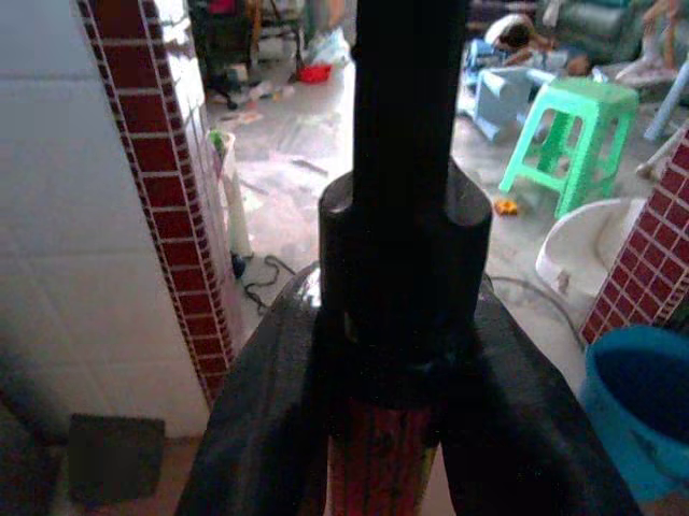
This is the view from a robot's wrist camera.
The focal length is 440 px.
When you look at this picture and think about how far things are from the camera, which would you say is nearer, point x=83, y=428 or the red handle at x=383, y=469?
Going with the red handle at x=383, y=469.

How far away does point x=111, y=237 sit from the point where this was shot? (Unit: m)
I'd say 0.598 metres.

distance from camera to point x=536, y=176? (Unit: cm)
About 159.1 centimetres from the camera.

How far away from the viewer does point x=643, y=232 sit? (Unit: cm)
Its depth is about 93.3 centimetres.

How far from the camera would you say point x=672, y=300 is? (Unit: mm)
Roughly 875 millimetres from the viewpoint.

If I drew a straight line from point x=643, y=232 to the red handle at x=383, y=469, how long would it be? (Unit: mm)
I'd say 1062 millimetres.

